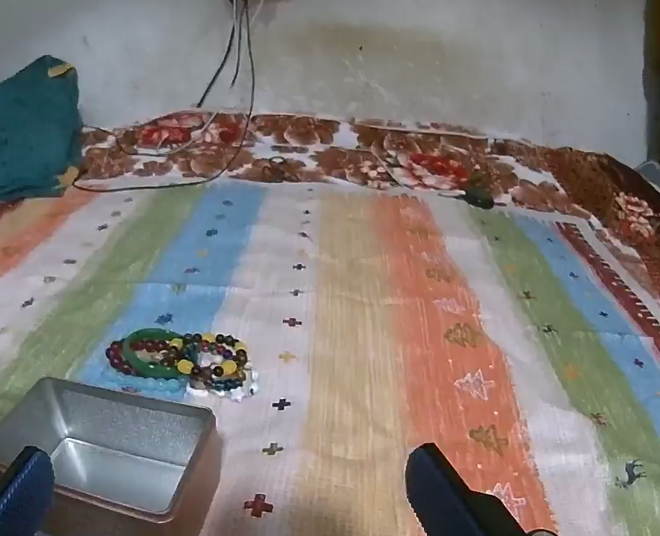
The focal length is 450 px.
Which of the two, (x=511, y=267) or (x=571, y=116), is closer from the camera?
(x=511, y=267)

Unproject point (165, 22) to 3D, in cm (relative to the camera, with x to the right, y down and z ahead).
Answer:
(-39.0, -67.0, 99.1)

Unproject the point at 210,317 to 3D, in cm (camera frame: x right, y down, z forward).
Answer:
(-12.8, 5.2, 46.3)

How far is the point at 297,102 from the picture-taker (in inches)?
43.31

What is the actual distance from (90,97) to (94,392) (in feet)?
3.657

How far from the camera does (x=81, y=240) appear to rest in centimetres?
60.9

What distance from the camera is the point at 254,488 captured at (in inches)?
10.79

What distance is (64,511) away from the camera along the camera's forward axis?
0.638 ft

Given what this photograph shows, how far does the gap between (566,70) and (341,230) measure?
2.937 feet

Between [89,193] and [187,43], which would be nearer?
[89,193]

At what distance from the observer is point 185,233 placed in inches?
25.49

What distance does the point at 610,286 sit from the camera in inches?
25.70

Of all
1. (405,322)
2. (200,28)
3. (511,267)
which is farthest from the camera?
(200,28)

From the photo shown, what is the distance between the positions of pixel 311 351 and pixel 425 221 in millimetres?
407

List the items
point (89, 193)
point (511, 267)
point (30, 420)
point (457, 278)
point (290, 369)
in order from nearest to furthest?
1. point (30, 420)
2. point (290, 369)
3. point (457, 278)
4. point (511, 267)
5. point (89, 193)

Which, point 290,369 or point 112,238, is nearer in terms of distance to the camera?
point 290,369

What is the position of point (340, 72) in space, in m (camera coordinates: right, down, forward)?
(0.045, -0.499, 1.061)

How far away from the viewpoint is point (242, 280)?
53.3 centimetres

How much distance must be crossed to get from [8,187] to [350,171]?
0.756 m

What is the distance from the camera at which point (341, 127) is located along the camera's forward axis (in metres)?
1.061

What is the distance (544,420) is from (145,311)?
435 millimetres

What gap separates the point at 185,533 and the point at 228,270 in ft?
1.245

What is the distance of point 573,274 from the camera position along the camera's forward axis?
2.177ft
